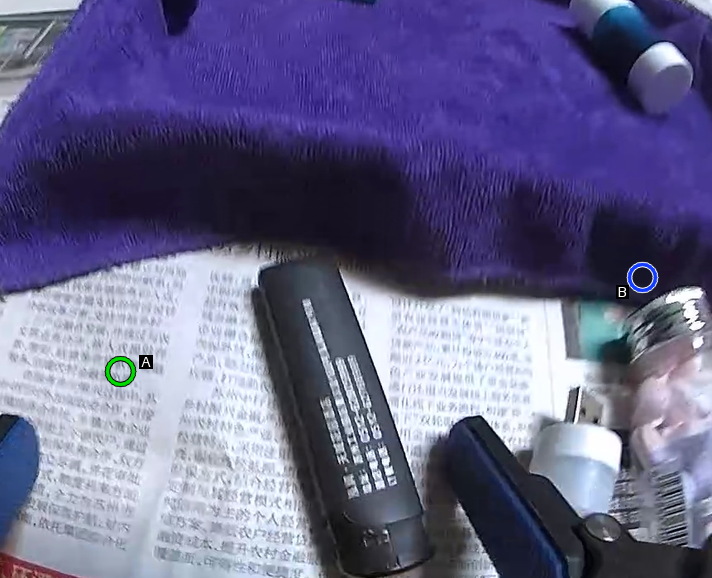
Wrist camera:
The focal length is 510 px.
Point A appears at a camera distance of 4.5 inches.
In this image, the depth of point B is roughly 5.7 inches.
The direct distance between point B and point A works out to 6.1 inches.
